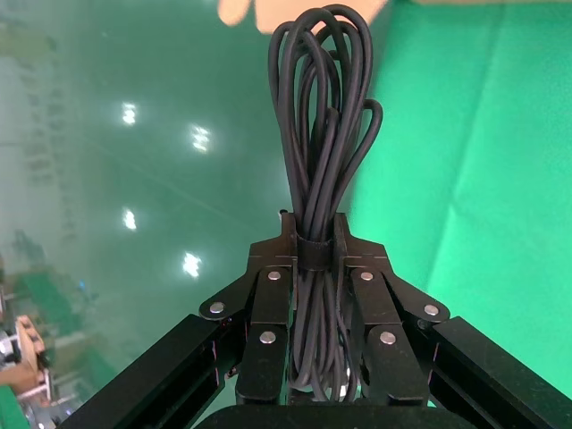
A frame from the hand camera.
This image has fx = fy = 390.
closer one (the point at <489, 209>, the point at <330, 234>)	The point at <330, 234>.
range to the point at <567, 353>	35.3cm.
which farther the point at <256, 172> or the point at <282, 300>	The point at <256, 172>.
